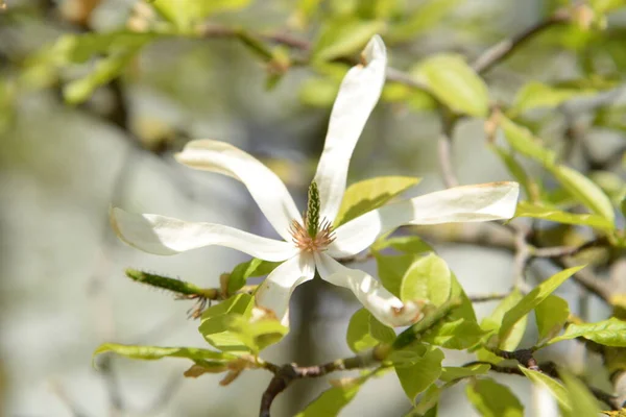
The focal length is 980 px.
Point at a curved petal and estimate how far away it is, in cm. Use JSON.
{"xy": [428, 214], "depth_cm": 26.8}
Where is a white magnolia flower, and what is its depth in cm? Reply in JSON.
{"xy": [324, 201], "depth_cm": 28.7}
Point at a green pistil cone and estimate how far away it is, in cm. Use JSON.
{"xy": [313, 210], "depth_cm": 27.0}
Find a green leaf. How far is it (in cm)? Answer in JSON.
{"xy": [162, 352], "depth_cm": 26.6}
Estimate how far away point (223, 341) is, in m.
0.259
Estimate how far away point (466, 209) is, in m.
0.266
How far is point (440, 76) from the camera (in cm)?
38.4
